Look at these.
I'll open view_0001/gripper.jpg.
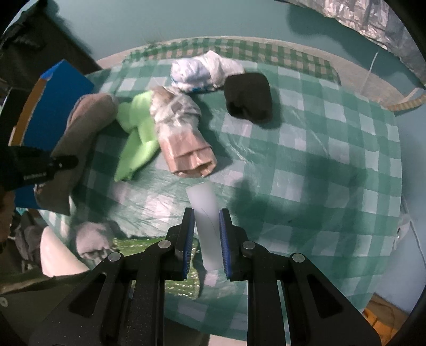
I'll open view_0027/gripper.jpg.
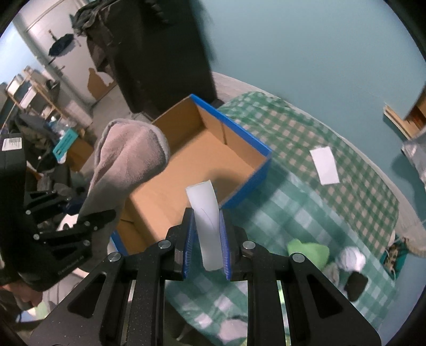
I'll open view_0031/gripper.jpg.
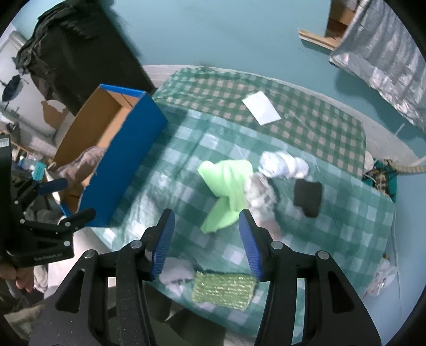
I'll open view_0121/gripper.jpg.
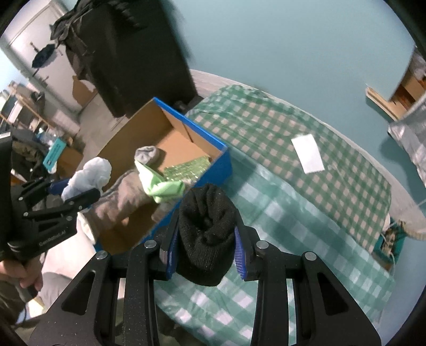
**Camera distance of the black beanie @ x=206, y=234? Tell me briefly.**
Close to 90 millimetres.

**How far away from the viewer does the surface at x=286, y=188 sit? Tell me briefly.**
The depth is 307 millimetres.

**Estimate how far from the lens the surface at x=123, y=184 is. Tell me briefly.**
Around 333 millimetres.

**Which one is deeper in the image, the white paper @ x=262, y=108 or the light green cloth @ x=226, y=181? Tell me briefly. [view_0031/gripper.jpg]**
Looks like the white paper.

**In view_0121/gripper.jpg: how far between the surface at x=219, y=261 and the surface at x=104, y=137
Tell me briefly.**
~1868 millimetres

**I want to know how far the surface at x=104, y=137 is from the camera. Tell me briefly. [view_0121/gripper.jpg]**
Close to 1520 millimetres.

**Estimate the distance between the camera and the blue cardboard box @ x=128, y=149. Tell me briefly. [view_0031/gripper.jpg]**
About 301 millimetres.

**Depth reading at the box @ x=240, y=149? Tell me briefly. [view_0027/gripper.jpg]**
Its depth is about 332 millimetres.

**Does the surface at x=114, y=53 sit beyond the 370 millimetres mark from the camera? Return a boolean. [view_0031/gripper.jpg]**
true

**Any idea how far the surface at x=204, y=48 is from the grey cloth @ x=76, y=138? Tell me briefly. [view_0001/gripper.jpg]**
Somewhere around 715 millimetres.

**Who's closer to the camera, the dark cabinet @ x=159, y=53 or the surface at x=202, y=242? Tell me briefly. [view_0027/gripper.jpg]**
Going with the surface at x=202, y=242.

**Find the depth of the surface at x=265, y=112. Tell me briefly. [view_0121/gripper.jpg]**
Depth: 769 millimetres.

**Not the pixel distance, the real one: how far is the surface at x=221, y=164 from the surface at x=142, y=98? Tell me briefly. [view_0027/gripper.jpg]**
Looks like 746 millimetres.

